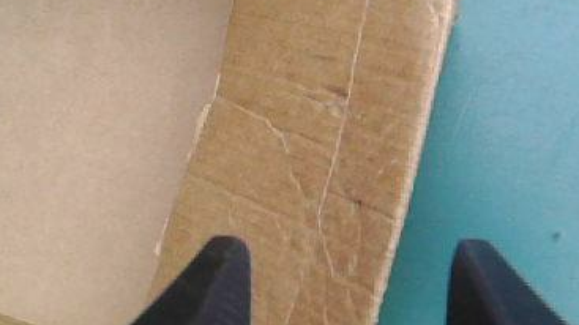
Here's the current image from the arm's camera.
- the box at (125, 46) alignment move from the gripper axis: left by 9 cm, then down by 3 cm
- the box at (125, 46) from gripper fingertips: 24 cm
